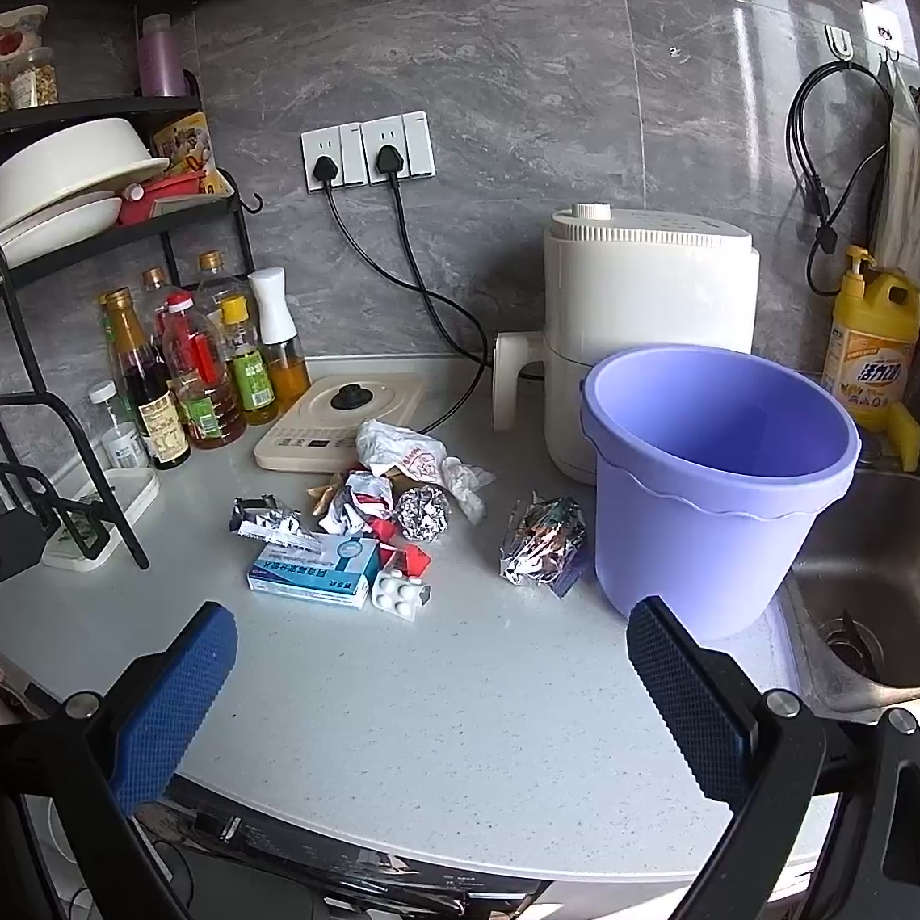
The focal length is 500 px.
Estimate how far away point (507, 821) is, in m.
0.231
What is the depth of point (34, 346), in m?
0.476
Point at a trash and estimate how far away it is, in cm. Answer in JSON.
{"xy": [548, 531], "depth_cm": 37.9}
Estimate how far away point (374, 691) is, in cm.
32.2
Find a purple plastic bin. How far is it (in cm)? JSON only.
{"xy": [723, 455], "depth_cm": 37.5}
